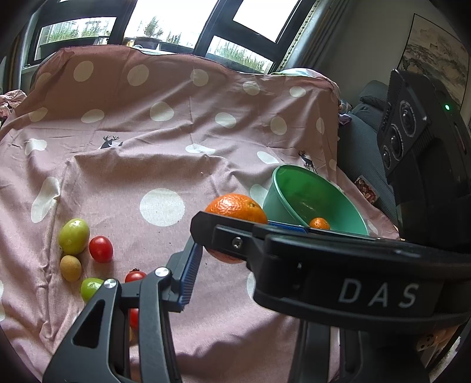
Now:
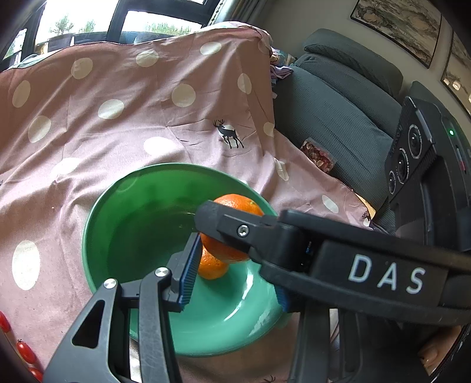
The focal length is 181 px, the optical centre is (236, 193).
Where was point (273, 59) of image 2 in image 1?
[339, 108]
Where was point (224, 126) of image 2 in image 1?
[305, 156]
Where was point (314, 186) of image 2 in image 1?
[361, 213]
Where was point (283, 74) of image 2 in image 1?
[344, 121]
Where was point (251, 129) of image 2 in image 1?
[322, 162]
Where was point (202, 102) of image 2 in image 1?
[291, 134]
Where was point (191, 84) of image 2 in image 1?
[284, 118]
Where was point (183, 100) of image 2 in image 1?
[278, 129]
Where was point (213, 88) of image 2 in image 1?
[300, 125]
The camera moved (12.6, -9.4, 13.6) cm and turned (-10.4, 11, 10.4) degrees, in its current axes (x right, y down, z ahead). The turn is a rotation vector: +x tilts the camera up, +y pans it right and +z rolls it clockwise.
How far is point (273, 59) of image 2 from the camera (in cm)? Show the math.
In image 1: (339, 108)
Lens distortion: too large to triangulate
Estimated depth ~ 57.0 cm
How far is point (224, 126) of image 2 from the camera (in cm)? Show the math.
In image 1: (305, 156)
Lens distortion: too large to triangulate
Estimated depth ~ 47.0 cm
